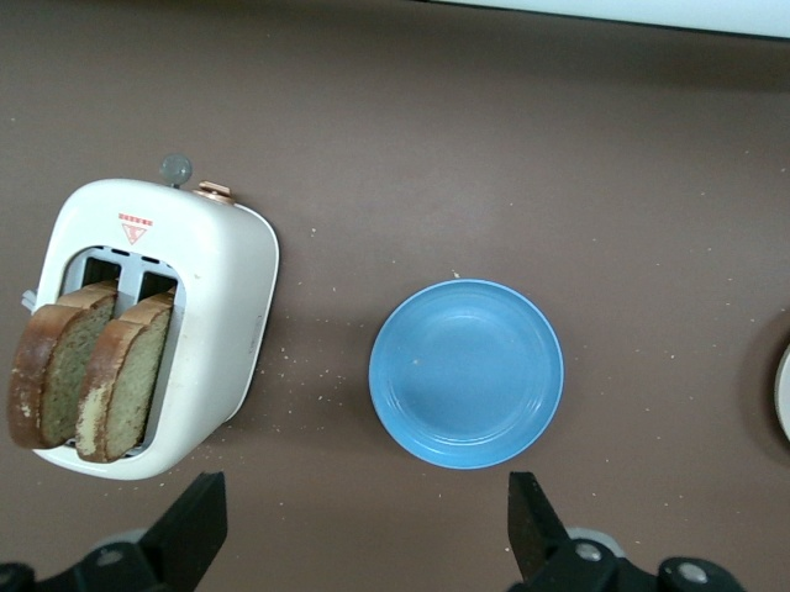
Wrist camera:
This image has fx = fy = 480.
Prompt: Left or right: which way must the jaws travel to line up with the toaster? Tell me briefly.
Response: From what I can see, left.

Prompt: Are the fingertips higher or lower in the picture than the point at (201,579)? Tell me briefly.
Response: The fingertips are higher in the picture.

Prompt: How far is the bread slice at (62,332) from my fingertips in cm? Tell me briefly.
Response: 23.4 centimetres, roughly.

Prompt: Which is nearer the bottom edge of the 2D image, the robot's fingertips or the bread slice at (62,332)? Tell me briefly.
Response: The robot's fingertips are closer to the bottom edge than the bread slice at (62,332).

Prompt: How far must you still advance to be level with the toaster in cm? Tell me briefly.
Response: Roughly 17.8 centimetres.

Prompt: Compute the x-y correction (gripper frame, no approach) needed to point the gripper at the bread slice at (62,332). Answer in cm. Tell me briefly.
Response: Go 19.4 centimetres left and 3.2 centimetres up.

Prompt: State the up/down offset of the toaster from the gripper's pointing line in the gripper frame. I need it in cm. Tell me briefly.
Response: Approximately 9.2 centimetres up.

